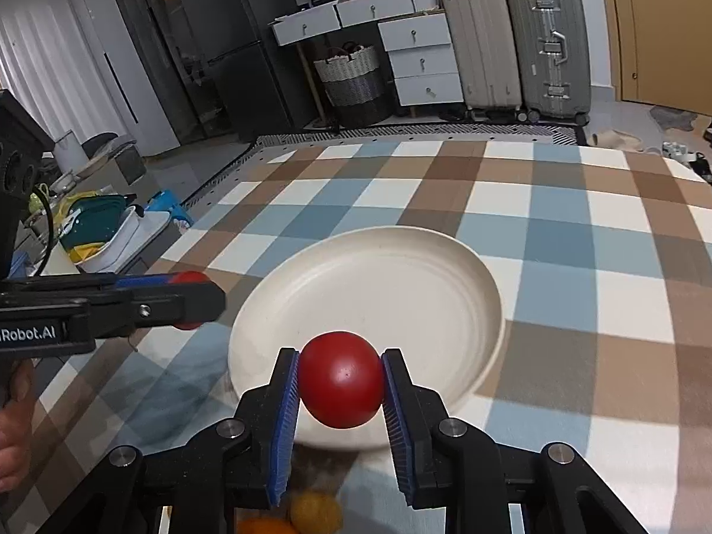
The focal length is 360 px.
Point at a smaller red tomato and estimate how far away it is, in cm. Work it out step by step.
Position in the image: (339, 373)
Edge pixels: (340, 331), (340, 427)
Apparent span = 427 − 331 = 96 px
True span ≈ 3.1 cm
Depth = focal length × true span / apparent span = 360 × 3.1 / 96 = 11.6 cm
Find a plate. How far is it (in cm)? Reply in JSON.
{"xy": [415, 290], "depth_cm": 27.6}
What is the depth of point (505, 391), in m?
0.197
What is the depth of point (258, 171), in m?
0.593
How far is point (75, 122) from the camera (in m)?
2.532
